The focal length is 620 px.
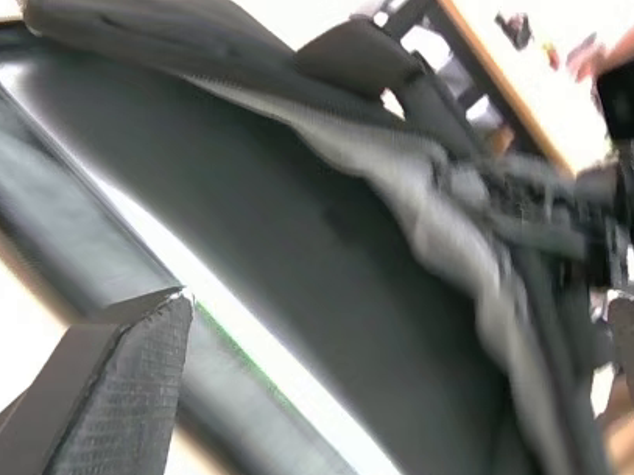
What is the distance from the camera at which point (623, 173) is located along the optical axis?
243 mm

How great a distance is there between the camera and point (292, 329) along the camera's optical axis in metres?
0.259

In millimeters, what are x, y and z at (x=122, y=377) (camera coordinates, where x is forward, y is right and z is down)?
(75, -24, 17)

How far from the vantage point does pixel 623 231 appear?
9.51 inches

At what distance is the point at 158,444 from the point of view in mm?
89

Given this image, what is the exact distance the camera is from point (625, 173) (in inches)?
9.55

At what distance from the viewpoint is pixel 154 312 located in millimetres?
90

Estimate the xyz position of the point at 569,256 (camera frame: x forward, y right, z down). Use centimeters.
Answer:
(24.5, 10.3, 0.8)

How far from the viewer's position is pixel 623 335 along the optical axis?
9.6cm

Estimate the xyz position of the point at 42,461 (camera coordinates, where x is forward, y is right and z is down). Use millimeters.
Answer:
(59, -26, 22)

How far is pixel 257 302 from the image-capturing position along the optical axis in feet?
0.842

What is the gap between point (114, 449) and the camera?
73 millimetres
